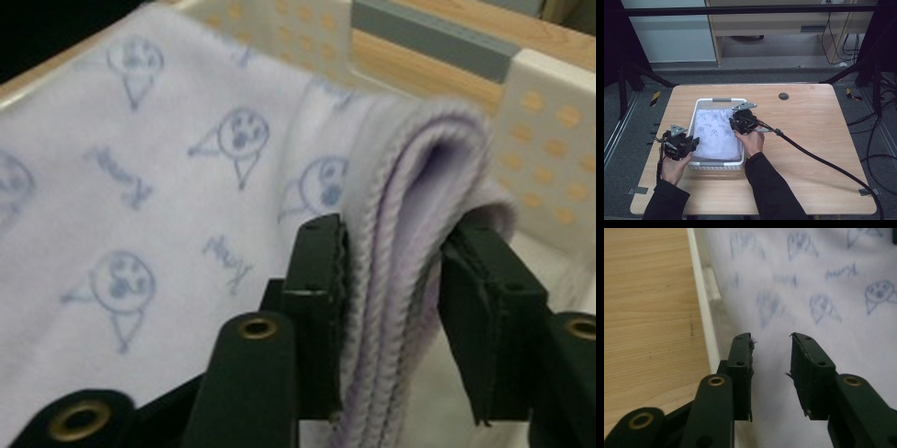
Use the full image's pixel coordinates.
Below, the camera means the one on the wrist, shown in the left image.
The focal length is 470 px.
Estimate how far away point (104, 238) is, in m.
0.176
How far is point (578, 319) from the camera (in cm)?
7.0
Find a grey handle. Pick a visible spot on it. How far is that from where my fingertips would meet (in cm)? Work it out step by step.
Where the fingertips would meet: at (389, 251), depth ~ 11.2 cm
Grey handle: at (436, 30), depth ~ 19.4 cm
Ahead = object depth - fingertip depth = 19.4 - 11.2 = 8.2 cm
Right of the fingertips ~ 2.6 cm
Down from the fingertips ~ -8.6 cm
Total distance = sqrt(ahead**2 + right**2 + down**2) = sqrt(8.2**2 + 2.6**2 + (-8.6)**2) = 12.2 cm
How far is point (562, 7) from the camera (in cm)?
129.5
